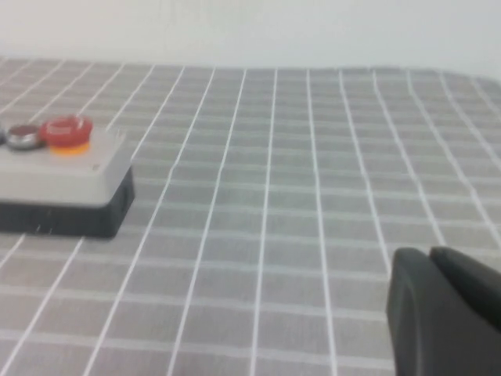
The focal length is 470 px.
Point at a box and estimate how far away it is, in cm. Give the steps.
Position in the image: (66, 176)
Opposite edges: (67, 116), (67, 236)
Span in pixels = 236 − 116 = 120 px
Real span ≈ 9.3 cm
Depth = focal length × real span ÷ span in pixels = 470 × 9.3 ÷ 120 = 36.4 cm
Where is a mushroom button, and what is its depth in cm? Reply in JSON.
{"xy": [67, 131], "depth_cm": 34.4}
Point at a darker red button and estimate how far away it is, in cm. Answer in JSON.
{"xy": [23, 137], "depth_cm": 34.7}
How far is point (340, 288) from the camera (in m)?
0.33
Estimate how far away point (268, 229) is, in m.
0.39
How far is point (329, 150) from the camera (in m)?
0.51
